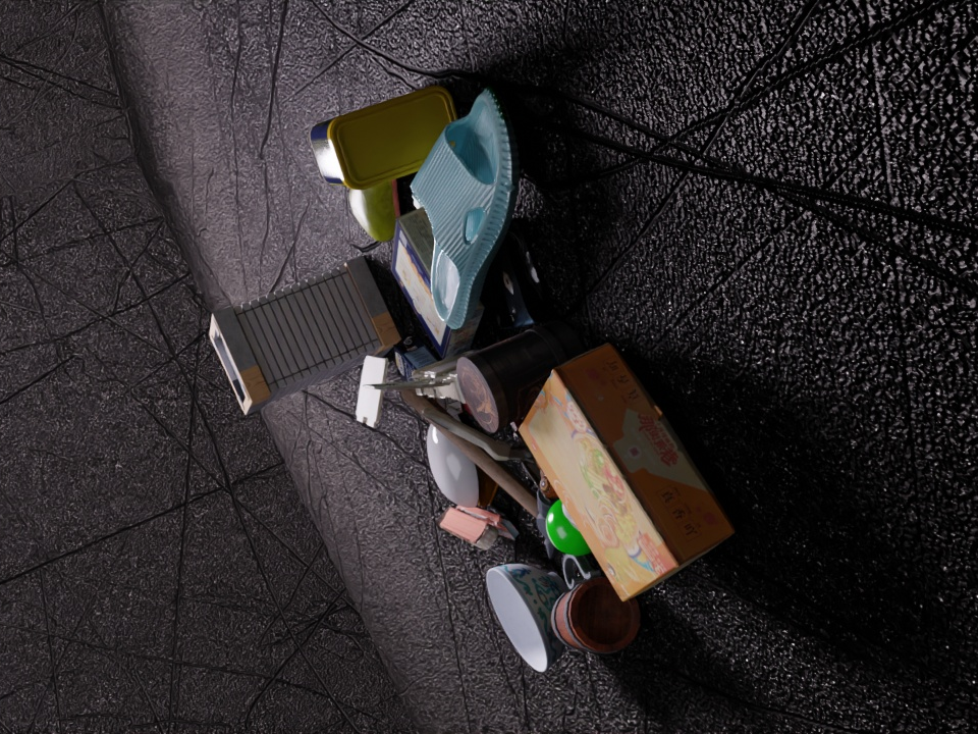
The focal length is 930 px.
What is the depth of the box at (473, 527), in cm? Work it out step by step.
Edge pixels: (449, 507), (513, 540)
Real size ≈ 10.4 cm
Size in pixels = √((513 - 449)² + (540 - 507)²) = 72 px
Distance from the camera = focal length × real size / size in pixels = 930 × 10.4 / 72 = 134.3 cm
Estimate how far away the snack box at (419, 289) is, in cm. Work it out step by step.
Edge pixels: (397, 221), (470, 348)
Real size ≈ 17.6 cm
Size in pixels = √((470 - 397)² + (348 - 221)²) = 146 px
Distance from the camera = focal length × real size / size in pixels = 930 × 17.6 / 146 = 112.1 cm
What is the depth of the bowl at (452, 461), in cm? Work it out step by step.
Edge pixels: (425, 444), (478, 501)
Real size ≈ 11.2 cm
Size in pixels = √((478 - 425)² + (501 - 444)²) = 78 px
Distance from the camera = focal length × real size / size in pixels = 930 × 11.2 / 78 = 133.5 cm
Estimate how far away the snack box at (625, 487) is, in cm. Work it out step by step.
Edge pixels: (557, 368), (682, 568)
Real size ≈ 21.3 cm
Size in pixels = √((682 - 557)² + (568 - 368)²) = 236 px
Distance from the camera = focal length × real size / size in pixels = 930 × 21.3 / 236 = 83.9 cm
